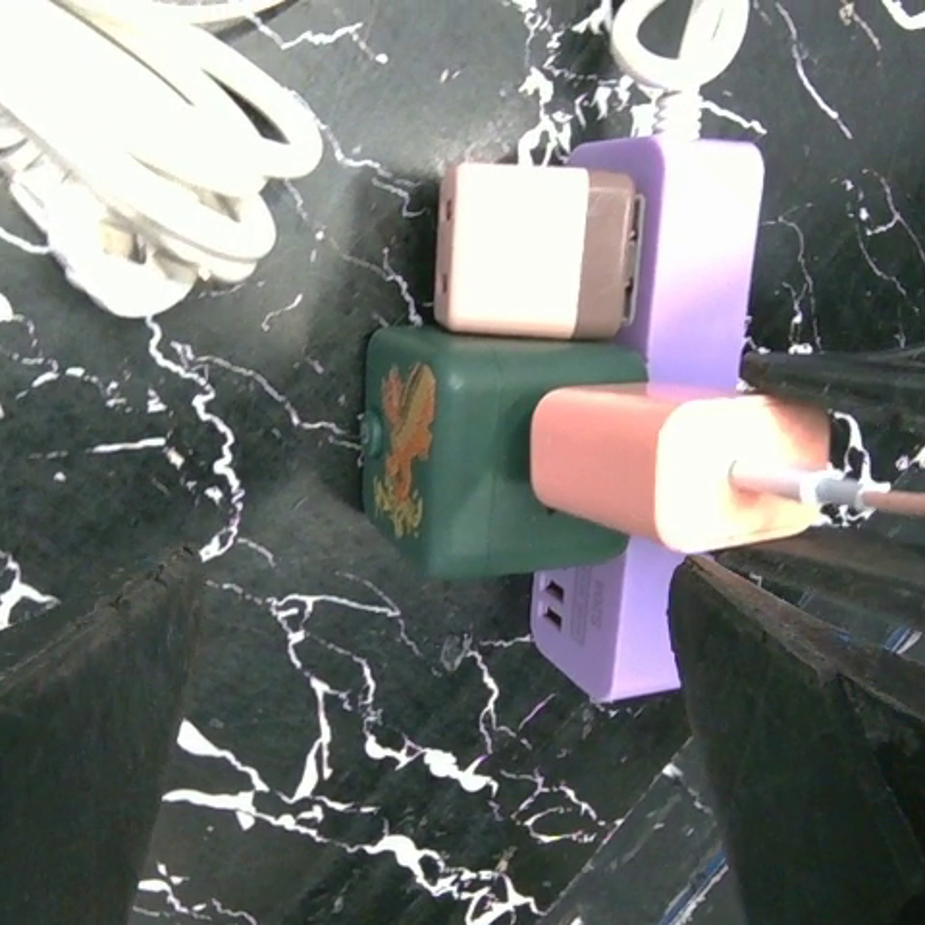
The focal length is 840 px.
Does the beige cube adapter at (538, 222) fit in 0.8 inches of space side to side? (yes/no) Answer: No
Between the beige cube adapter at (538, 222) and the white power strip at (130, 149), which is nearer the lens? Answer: The white power strip
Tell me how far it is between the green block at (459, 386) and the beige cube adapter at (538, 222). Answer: Around 1.8 inches
